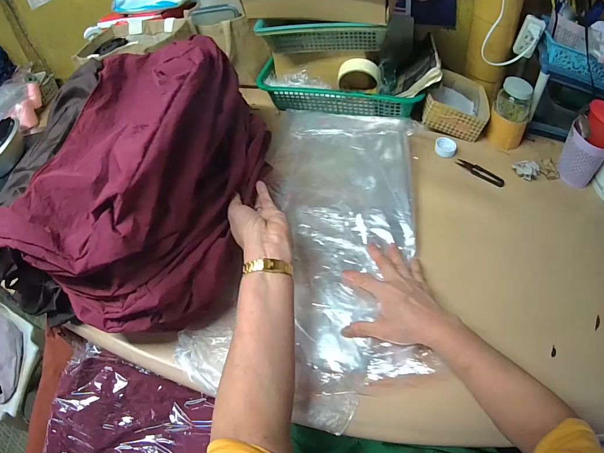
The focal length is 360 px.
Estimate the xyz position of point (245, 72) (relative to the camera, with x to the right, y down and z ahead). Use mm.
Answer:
(-128, -345, 743)

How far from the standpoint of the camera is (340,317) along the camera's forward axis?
475 mm

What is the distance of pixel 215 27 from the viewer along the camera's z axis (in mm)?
639

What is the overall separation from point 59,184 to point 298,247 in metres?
0.358

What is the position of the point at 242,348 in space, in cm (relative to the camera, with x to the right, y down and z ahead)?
(-6.1, 12.4, 34.4)

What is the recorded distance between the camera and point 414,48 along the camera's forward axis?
2.267 feet

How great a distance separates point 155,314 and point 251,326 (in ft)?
0.466

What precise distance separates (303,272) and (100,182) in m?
0.308

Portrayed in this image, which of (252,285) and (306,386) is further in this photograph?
(306,386)

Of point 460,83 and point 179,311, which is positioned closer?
point 179,311

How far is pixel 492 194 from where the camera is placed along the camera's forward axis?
0.563 metres

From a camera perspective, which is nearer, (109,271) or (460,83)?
(109,271)

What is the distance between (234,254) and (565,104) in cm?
83.9

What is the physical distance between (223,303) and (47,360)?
1.588 ft

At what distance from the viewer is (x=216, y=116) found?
0.434 metres

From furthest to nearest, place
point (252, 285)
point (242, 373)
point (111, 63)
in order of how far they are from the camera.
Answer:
point (111, 63) > point (252, 285) > point (242, 373)

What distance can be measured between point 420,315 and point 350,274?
0.427 ft

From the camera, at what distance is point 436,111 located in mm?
613

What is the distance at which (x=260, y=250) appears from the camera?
40.0 cm

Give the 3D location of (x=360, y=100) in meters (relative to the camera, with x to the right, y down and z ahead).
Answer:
(0.113, -0.245, 0.656)

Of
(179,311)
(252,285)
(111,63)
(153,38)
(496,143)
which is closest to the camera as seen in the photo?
(252,285)

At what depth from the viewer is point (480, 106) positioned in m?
0.653

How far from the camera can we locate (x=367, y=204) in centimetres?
56.4
